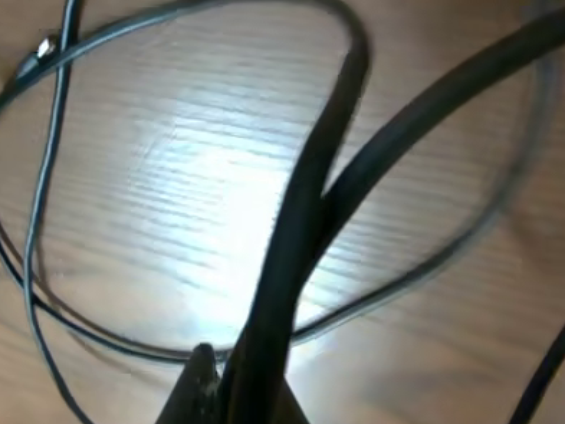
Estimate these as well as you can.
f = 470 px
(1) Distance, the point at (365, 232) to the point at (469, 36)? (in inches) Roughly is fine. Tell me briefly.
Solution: 3 inches or so.
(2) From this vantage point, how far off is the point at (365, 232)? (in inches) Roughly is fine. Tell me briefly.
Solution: Around 8 inches.
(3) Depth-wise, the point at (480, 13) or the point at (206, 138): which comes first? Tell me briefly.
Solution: The point at (480, 13) is closest.
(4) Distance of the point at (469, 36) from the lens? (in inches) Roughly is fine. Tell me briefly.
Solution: The camera is 6 inches from the point at (469, 36).
